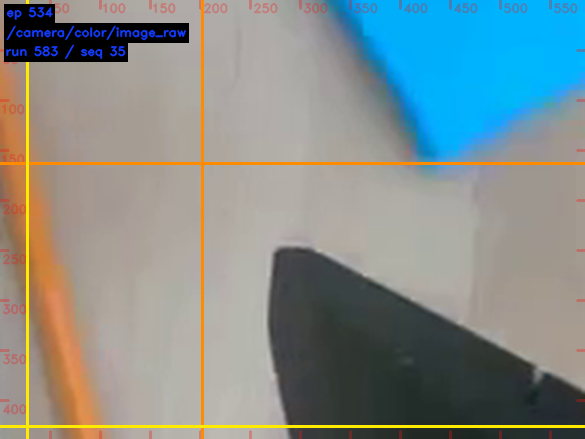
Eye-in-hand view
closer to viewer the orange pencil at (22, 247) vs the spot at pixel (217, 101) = orange pencil at (22, 247)
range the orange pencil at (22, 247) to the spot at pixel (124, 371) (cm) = 3.6
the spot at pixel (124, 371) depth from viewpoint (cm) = 22.3
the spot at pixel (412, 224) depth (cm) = 26.9
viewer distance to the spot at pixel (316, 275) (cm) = 10.0
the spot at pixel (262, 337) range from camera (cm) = 24.1
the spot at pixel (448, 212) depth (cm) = 27.5
